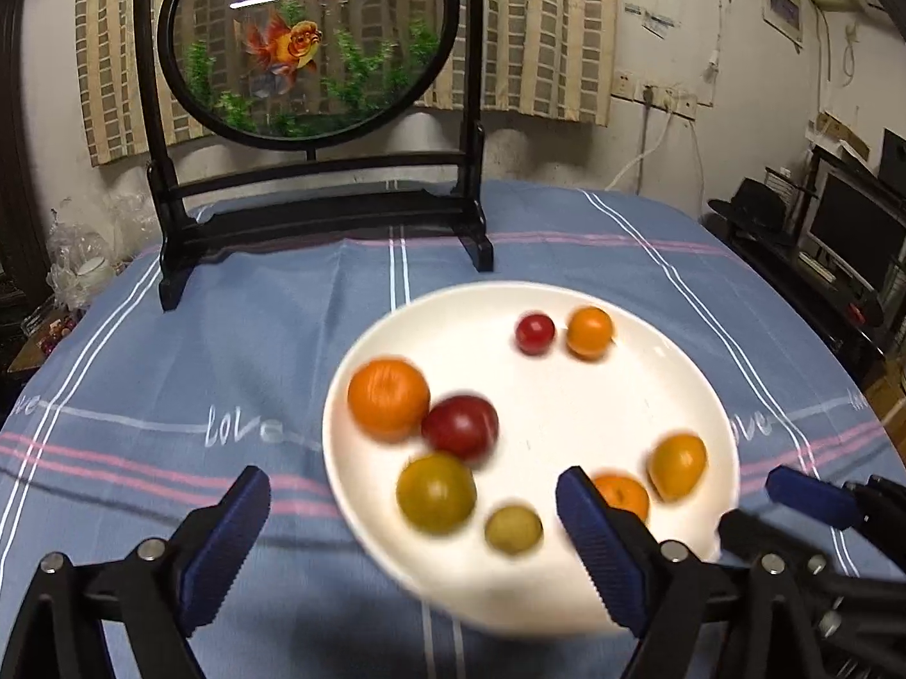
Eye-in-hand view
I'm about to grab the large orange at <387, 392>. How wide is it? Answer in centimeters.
approx. 4.4 centimeters
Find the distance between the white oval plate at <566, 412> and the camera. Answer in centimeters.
approx. 24.3 centimeters
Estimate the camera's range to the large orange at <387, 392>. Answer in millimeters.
approx. 210 millimeters
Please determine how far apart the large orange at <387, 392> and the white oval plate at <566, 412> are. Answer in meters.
approx. 0.120 meters
